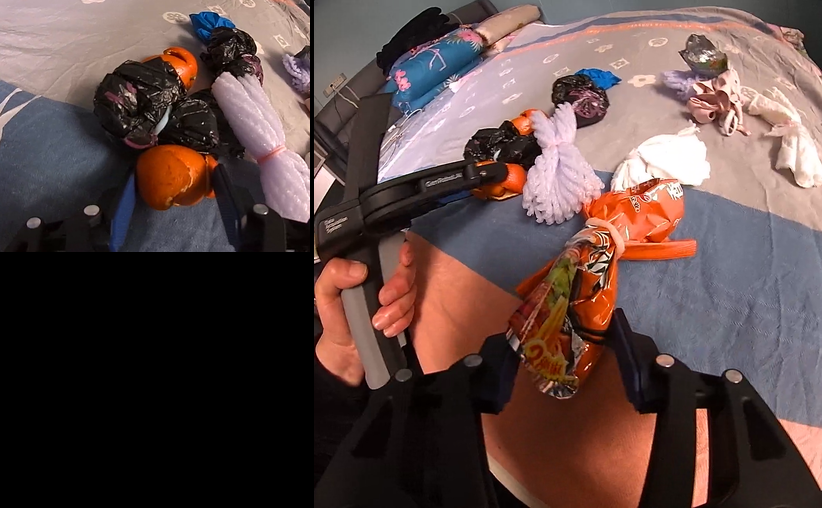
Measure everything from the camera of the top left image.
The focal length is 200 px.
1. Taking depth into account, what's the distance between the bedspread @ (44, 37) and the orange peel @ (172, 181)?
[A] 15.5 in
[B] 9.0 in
[B]
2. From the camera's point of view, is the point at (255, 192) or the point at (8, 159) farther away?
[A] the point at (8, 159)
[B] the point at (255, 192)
[B]
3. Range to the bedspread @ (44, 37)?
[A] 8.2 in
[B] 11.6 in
[A]
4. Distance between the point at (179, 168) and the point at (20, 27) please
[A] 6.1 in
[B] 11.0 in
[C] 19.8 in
[B]
